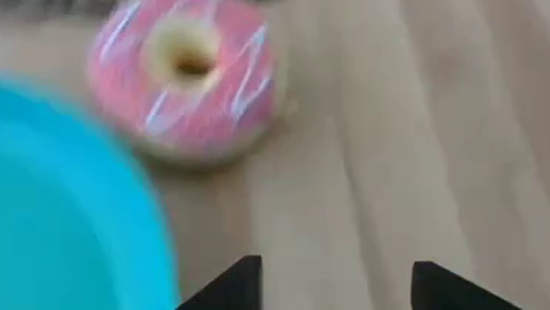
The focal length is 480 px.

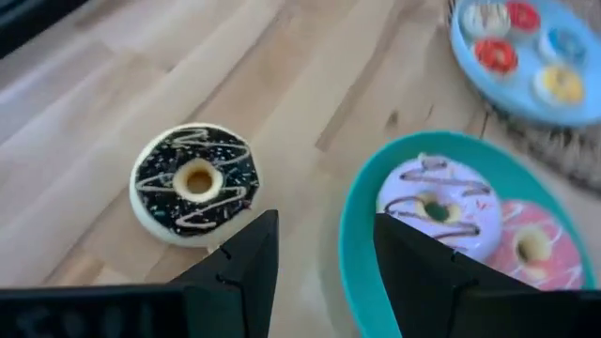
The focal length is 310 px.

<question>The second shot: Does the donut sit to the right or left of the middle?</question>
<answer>right</answer>
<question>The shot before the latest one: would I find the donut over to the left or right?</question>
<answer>left</answer>
